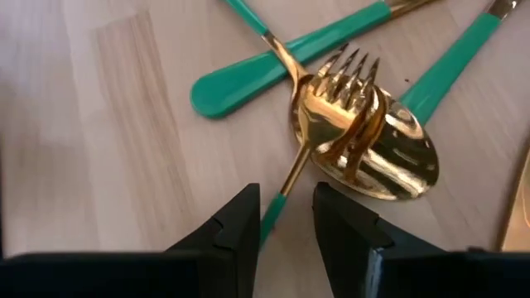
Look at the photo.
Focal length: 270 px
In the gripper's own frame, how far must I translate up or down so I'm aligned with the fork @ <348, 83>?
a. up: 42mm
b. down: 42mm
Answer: a
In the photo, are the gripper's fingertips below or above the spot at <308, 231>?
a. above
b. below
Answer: a
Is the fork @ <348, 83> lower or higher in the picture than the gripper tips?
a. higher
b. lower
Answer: a
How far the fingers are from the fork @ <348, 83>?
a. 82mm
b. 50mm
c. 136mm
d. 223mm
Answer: b
